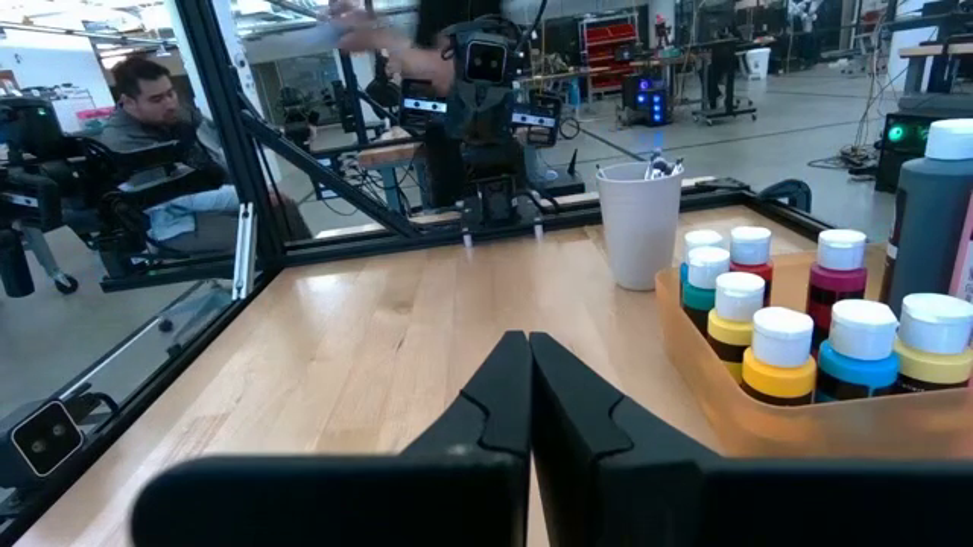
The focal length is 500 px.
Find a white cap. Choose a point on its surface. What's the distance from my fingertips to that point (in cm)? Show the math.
Where the fingertips would meet: pixel (532, 354), depth: about 10.9 cm
White cap: pixel (937, 313), depth: about 23.9 cm
Ahead = object depth - fingertip depth = 23.9 - 10.9 = 13.0 cm
Right of the fingertips: about 21.1 cm
Down from the fingertips: about 0.3 cm
Straight-line distance = sqrt(ahead^2 + right^2 + down^2) = sqrt(13.0^2 + 21.1^2 + 0.3^2) = 24.8 cm
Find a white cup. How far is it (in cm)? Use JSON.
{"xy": [640, 202], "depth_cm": 48.1}
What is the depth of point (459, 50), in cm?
54.0
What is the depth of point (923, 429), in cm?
24.2
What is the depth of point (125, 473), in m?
0.371
